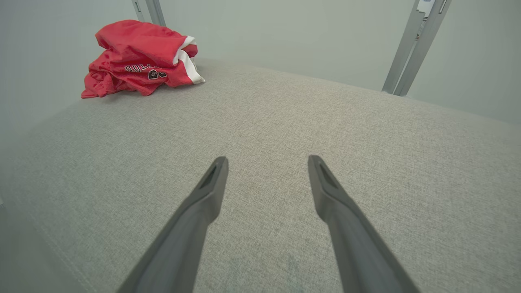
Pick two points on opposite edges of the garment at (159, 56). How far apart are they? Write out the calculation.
Physical span ≈ 19.1 cm
Endpoints: (96, 59), (195, 55)
Span in pixels = √((195 − 96)² + (59 − 55)²) = 99 px
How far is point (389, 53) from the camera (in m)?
0.576
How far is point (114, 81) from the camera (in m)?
0.371
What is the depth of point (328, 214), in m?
0.080
